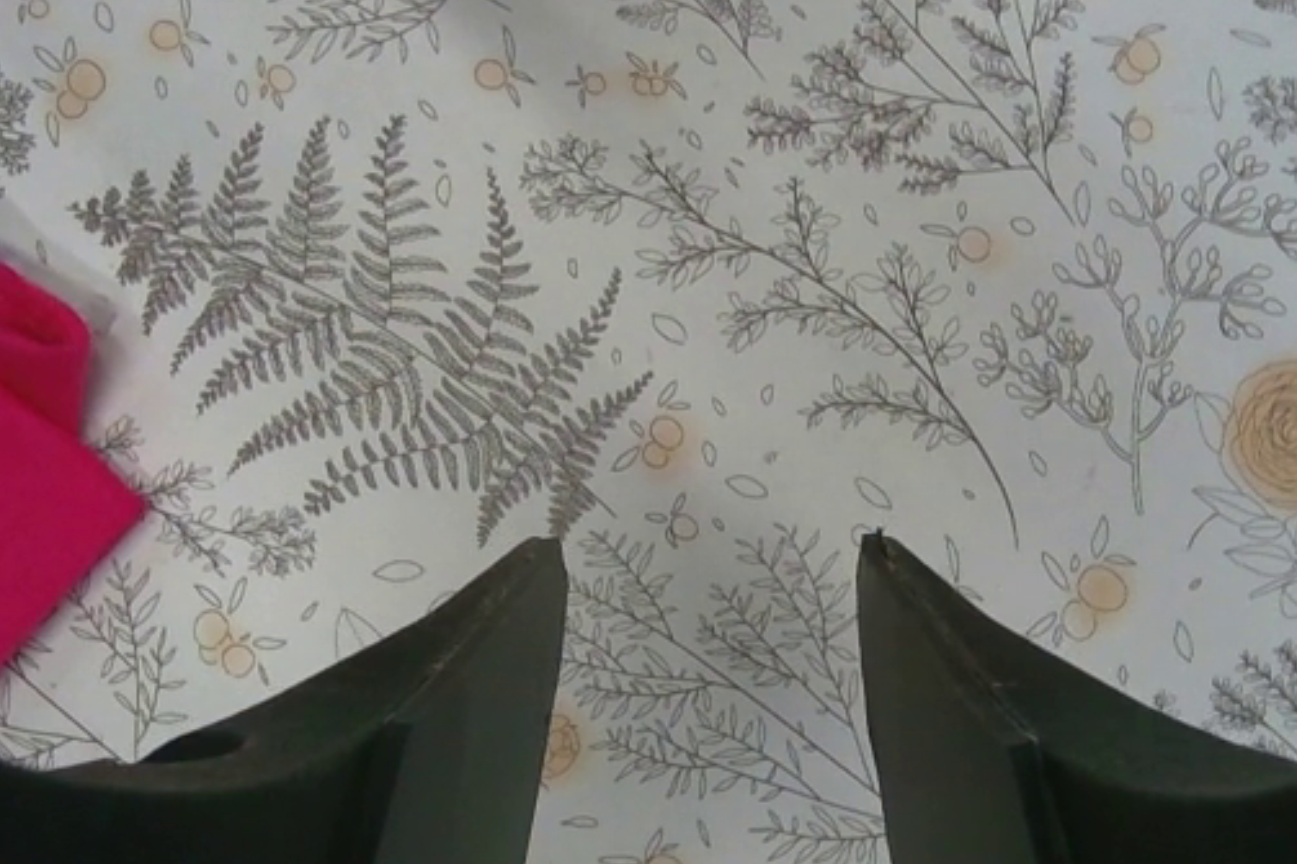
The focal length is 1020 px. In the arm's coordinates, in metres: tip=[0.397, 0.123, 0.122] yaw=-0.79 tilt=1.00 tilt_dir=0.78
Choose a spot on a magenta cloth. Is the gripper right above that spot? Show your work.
Magenta cloth: pixel (9, 509)
Spot straight below the gripper: (710, 563)
Offset right in the picture ≈ -0.171 m
Offset up in the picture ≈ 0.012 m
Picture right, in the arm's axes = (cos(yaw), sin(yaw)) = (cos(-0.79), sin(-0.79)) = (0.704, -0.710)
Picture up, in the arm's axes = (-sin(yaw), cos(yaw)) = (0.710, 0.704)
Move = offset right * picture right + offset up * picture up = -0.171 * (0.704, -0.710) + 0.012 * (0.710, 0.704) = (-0.112, 0.130) m
Goal = tip + move = (0.397, 0.123) + (-0.112, 0.130) = (0.285, 0.253) m
Distance to move = sqrt((-0.112)^2 + 0.130^2) = 0.172 m
Lined up (within 0.02 m)? 0.172 >= 0.02, so no
